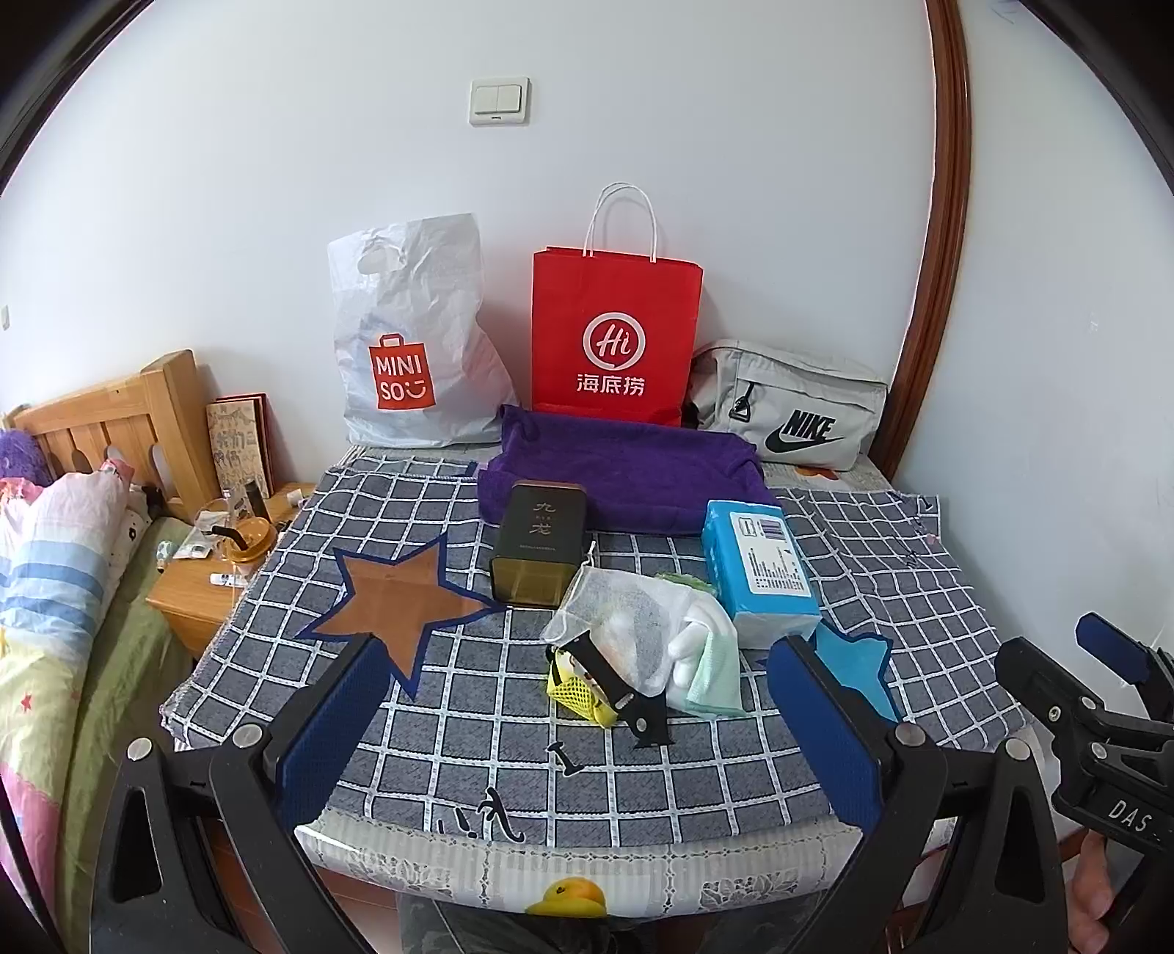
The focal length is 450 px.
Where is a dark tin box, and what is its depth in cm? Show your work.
Position in the image: (538, 538)
Opposite edges: (495, 541), (583, 549)
Size in the image = sqrt((583 - 495)^2 + (549 - 541)^2) = 88 px
Actual size ≈ 7.8 cm
Depth = focal length * actual size / size in the image = 450 * 7.8 / 88 = 39.9 cm
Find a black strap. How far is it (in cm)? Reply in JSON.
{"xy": [610, 673], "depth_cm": 32.3}
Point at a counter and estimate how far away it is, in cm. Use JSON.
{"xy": [734, 800], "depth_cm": 27.1}
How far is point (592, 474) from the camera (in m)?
0.596
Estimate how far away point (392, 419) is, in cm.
57.4
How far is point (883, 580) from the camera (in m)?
0.461
